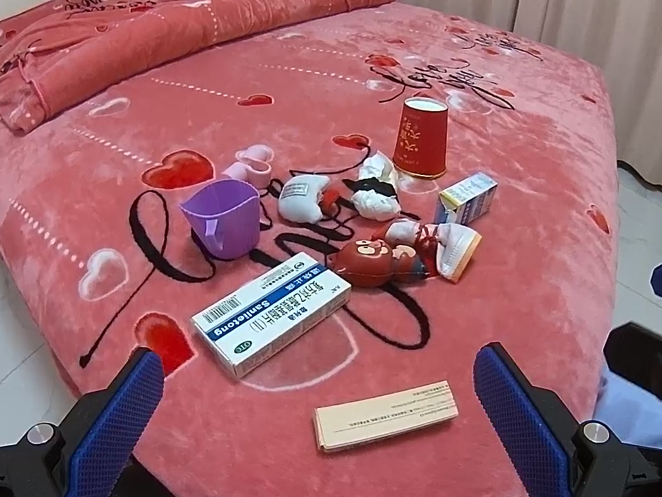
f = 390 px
In a re-render with exponential distance fog, which would show stronger contrast, the folded paper leaflet or the white pouch?
the folded paper leaflet
If you extend the line from the purple cup located at x=223, y=219 through the folded paper leaflet beyond the folded paper leaflet, does it keep heading left or right horizontally?
right
Reading the photo as a north-up map, which of the folded paper leaflet or the white pouch would you reach first when walking in from its southern edge?
the folded paper leaflet
If someone blew on the smaller box located at x=468, y=197 from the side facing away from the middle of the photo, which way would it drift in the image, right or left?
left
